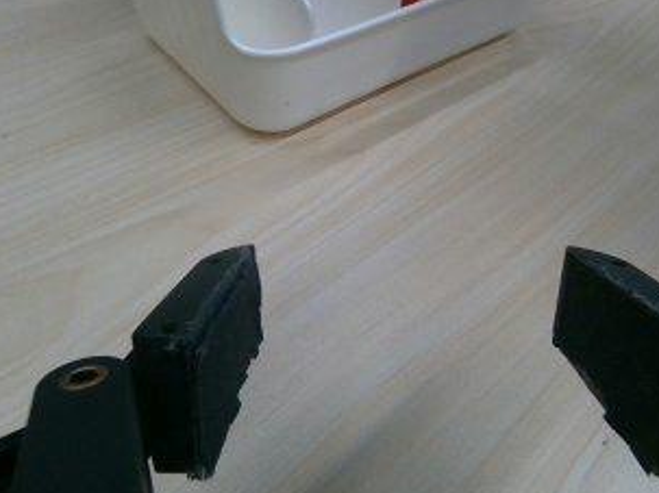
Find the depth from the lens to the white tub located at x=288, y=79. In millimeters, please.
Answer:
204
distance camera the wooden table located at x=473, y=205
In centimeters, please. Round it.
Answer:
22
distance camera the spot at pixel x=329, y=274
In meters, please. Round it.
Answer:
0.19
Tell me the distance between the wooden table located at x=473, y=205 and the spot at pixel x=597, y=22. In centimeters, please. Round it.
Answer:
22
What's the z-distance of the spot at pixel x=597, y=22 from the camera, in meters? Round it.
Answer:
0.33
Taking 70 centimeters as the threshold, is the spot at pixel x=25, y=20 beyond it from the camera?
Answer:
No
